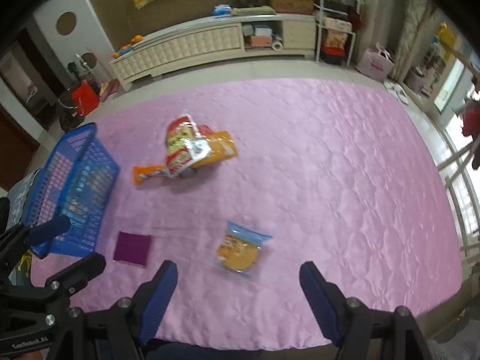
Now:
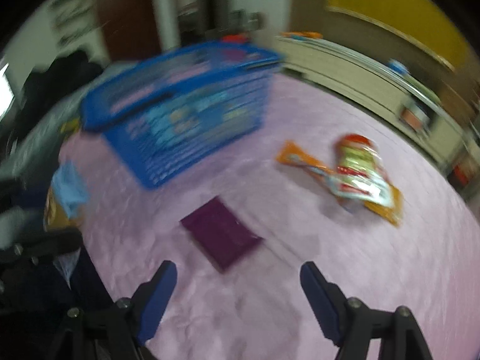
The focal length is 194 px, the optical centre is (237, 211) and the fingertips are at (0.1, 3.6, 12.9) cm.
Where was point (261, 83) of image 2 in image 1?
[97, 148]
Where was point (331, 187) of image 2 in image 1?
[168, 175]
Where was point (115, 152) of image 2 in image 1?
[62, 252]
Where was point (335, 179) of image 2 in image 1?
[166, 169]
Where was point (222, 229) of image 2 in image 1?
[132, 245]
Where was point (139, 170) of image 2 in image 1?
[79, 252]
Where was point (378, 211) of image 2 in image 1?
[209, 161]
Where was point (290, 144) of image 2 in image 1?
[136, 169]
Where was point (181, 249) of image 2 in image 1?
[124, 271]
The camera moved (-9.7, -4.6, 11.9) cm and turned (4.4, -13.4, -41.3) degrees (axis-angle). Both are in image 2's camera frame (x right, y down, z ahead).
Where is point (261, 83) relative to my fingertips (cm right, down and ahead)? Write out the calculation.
Same point in image 1: (97, 148)
Lens distortion: too large to triangulate
Depth by eye ≈ 20.5 cm
Right of the camera ≈ 3.0 cm
Down from the camera ≈ -16.3 cm
From the fingertips = (right, down, depth) − fingertips = (3.0, -16.3, 20.5) − (0.1, 3.6, 12.9) = (2.9, -19.9, 7.6) cm
Is that point where the fingertips would close? no
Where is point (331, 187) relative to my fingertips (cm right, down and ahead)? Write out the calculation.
Same point in image 1: (168, 175)
Lens distortion: too large to triangulate
Depth by eye ≈ 21.2 cm
Right of the camera ≈ 11.2 cm
Down from the camera ≈ -2.9 cm
From the fingertips = (right, down, depth) − fingertips = (11.2, -2.9, 21.2) − (0.1, 3.6, 12.9) = (11.1, -6.5, 8.3) cm
Is that point where the fingertips would close? no
